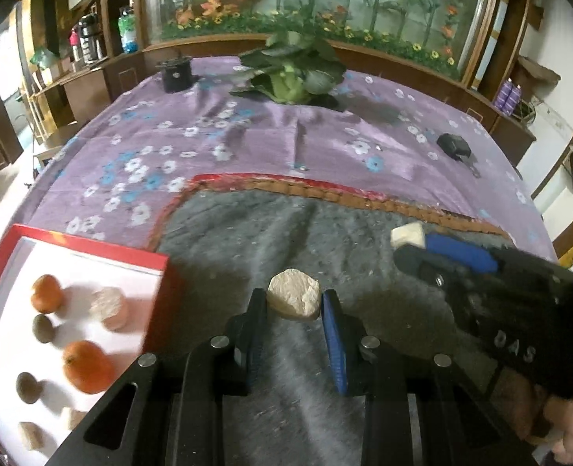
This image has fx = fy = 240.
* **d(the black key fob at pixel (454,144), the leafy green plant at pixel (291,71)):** 27.0 centimeters.
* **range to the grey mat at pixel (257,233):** 18.6 centimeters.
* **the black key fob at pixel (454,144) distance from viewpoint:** 29.5 centimeters.
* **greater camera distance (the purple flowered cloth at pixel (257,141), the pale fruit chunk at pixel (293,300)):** The purple flowered cloth.
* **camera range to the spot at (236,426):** 10.4 centimeters.
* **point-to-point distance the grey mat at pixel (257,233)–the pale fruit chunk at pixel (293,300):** 8.2 centimeters.
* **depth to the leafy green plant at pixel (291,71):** 28.7 centimeters.
